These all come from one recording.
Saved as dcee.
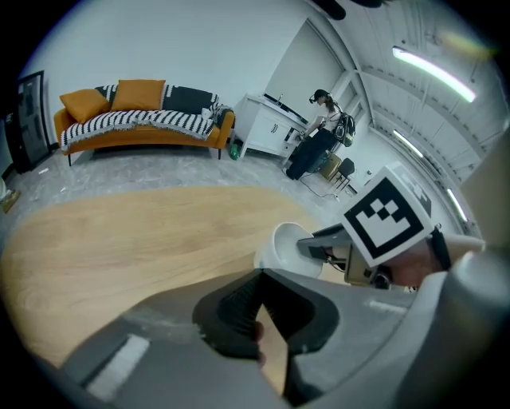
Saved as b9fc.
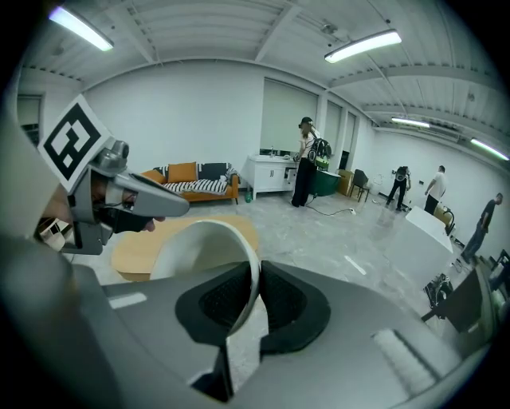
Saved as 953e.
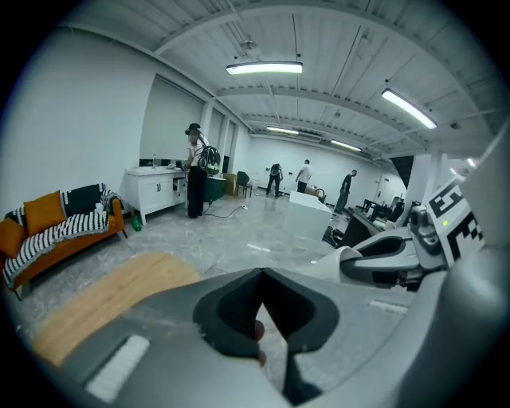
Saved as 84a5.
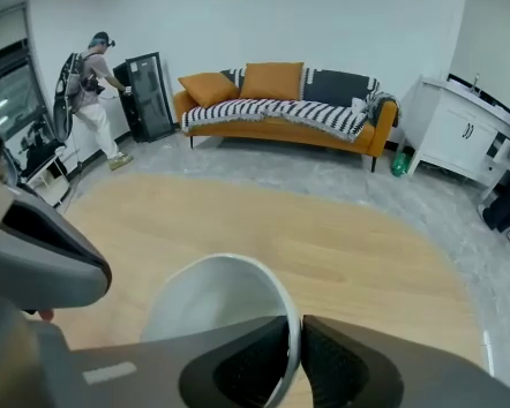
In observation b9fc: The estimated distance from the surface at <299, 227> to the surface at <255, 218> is 0.64 m.
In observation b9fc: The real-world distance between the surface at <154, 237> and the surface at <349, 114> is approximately 4.94 m.
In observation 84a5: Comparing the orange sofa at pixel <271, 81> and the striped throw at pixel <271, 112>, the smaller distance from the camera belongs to the striped throw.
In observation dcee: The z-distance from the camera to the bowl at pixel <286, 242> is 0.19 m.
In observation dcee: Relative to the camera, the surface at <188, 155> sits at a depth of 1.12 m.
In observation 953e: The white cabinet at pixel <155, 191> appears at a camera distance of 1.47 m.
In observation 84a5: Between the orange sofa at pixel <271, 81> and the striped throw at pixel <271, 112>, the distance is 0.49 m.
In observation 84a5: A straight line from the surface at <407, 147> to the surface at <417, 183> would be 0.55 m long.
